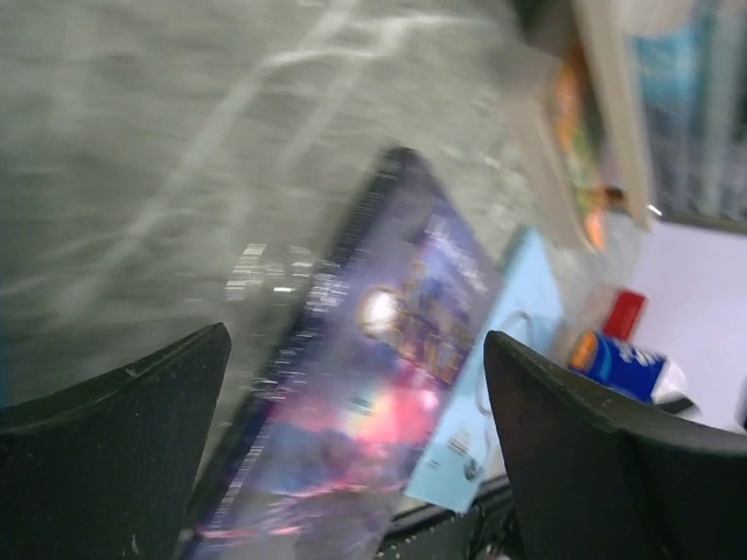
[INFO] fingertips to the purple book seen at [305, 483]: 9.7 centimeters
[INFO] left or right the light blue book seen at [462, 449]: right
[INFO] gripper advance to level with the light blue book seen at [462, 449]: 4.8 centimeters
